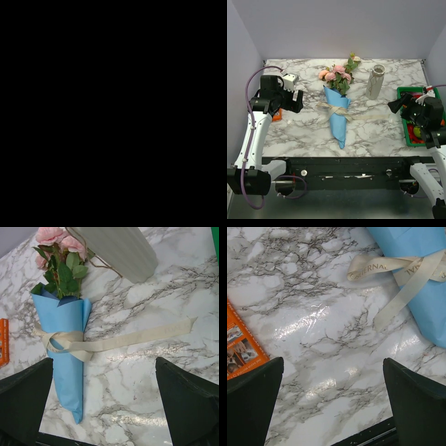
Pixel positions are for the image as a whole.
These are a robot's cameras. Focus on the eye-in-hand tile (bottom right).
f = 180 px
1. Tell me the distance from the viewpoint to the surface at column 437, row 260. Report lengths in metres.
0.275
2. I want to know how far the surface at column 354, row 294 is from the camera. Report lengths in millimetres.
352
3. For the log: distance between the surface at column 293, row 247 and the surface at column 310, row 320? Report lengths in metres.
0.143
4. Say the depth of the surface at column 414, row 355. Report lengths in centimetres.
36.4
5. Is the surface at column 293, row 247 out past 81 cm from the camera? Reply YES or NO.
NO.
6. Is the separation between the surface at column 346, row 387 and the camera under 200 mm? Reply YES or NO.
NO.
